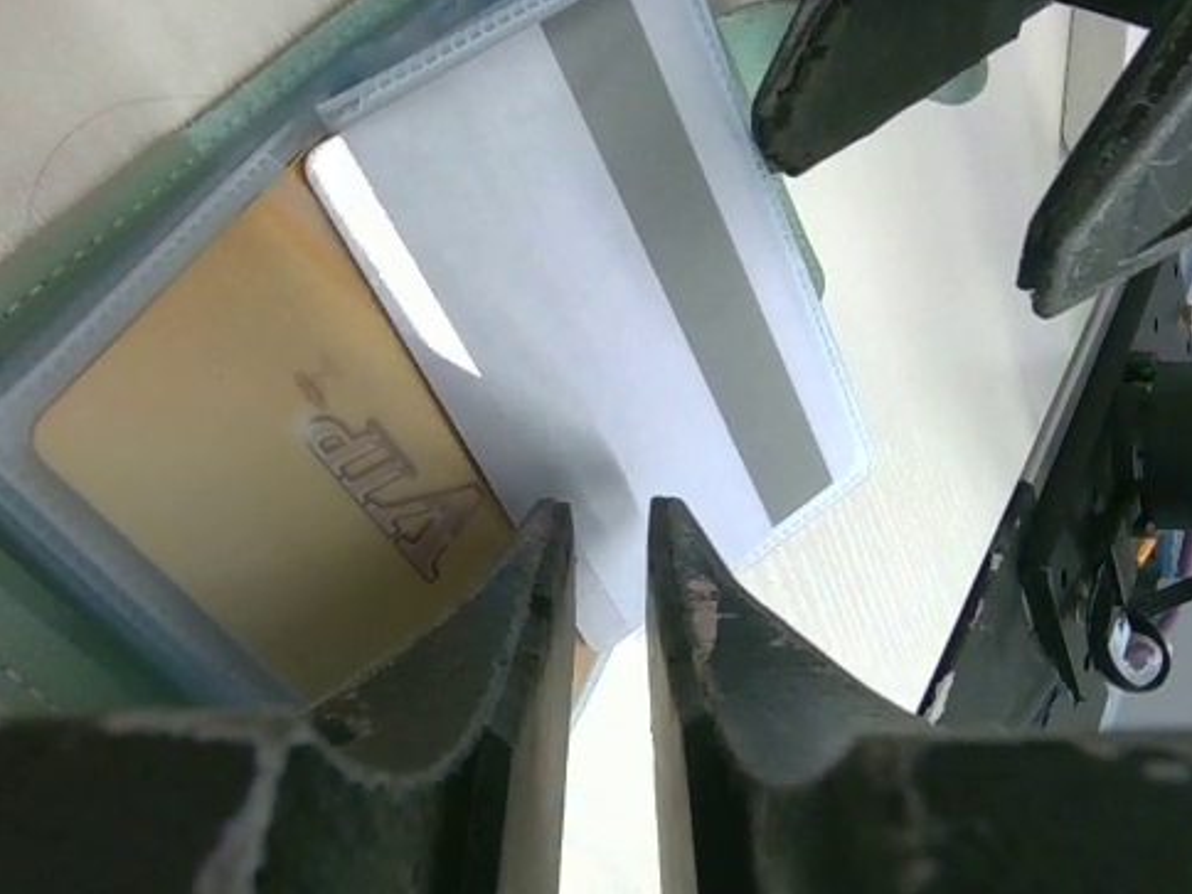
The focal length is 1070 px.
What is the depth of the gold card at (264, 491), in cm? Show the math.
True size ≈ 3.9 cm
Edges: (175, 581), (407, 349)
Apparent size = √((407 − 175)² + (581 − 349)²) = 328 px
Distance = focal length × true size / apparent size = 1070 × 3.9 / 328 = 12.7 cm
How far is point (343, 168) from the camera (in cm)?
12.6
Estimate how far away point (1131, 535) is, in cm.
37.9
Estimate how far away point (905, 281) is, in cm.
27.2
